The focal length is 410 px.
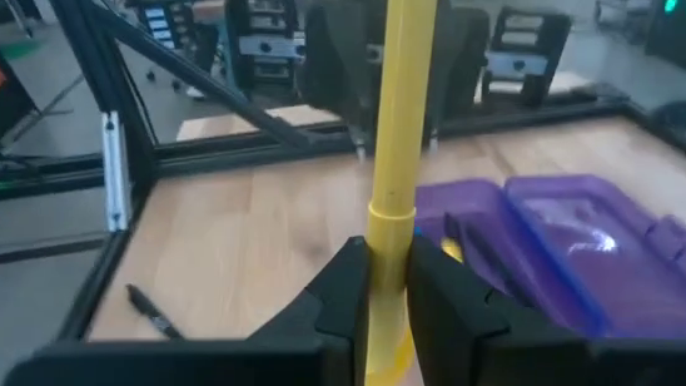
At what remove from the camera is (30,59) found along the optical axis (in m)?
3.375

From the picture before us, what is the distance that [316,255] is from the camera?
1.423ft

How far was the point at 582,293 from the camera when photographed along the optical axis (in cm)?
32.7

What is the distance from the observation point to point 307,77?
0.223 meters

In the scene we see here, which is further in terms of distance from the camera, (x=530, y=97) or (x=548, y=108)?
(x=548, y=108)

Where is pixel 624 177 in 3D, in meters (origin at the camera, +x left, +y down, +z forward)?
(-0.350, -0.020, 0.494)

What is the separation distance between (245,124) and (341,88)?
488 mm

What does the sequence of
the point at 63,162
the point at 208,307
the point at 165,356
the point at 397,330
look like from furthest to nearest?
the point at 63,162 > the point at 208,307 > the point at 397,330 > the point at 165,356

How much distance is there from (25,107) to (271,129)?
281.9 cm

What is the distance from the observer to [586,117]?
0.615 metres

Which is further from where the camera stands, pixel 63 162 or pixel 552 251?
pixel 63 162

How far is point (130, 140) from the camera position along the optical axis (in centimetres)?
53.8

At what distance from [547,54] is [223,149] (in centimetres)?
47.7

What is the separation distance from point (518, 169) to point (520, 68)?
0.328m

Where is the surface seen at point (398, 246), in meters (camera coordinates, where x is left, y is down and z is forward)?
(-0.013, 0.012, 0.095)

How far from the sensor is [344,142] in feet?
1.928

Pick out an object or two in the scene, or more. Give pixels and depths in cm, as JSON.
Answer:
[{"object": "yellow pen", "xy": [399, 129], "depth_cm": 8.6}]

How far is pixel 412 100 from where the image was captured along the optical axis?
8.3cm
